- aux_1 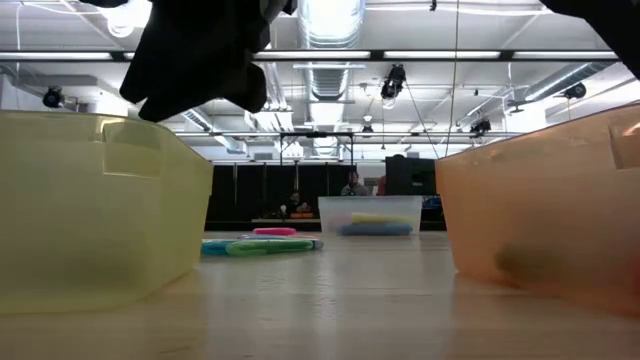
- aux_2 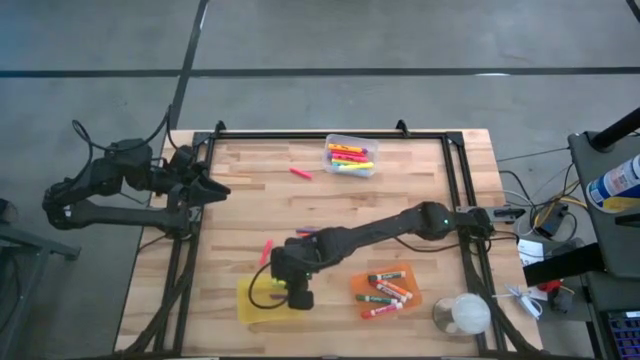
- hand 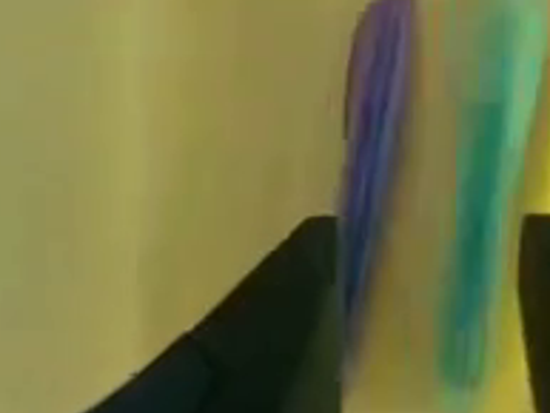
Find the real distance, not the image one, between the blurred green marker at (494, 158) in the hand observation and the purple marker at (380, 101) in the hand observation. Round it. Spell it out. one inch
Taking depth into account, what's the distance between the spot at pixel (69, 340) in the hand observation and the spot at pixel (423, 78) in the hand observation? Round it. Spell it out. four inches
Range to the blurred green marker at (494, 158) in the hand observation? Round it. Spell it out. eight inches
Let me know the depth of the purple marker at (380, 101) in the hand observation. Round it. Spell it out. eight inches
